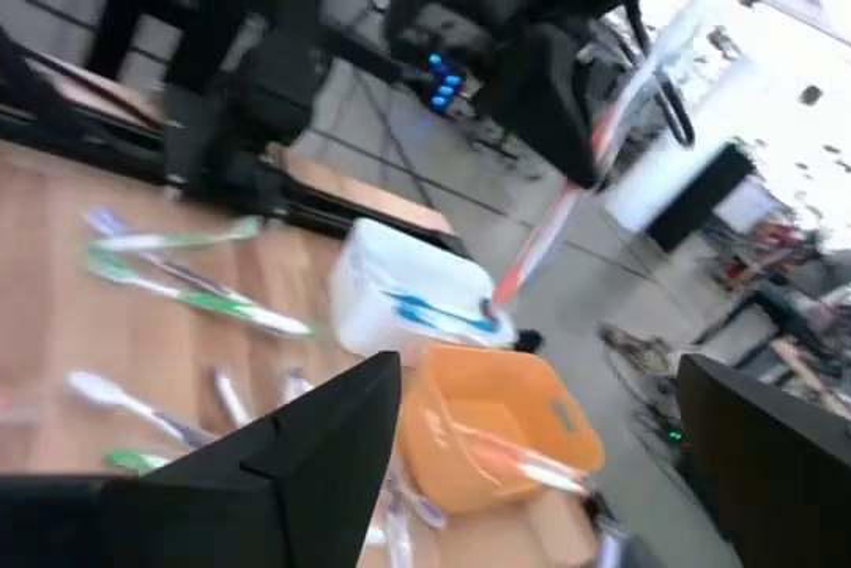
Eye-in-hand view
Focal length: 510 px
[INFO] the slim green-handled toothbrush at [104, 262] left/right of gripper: left
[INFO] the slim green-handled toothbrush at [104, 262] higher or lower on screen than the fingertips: higher
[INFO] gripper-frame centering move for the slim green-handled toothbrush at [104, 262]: 32.3 cm to the left, 7.1 cm down
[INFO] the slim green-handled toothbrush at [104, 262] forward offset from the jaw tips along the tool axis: 29.4 cm
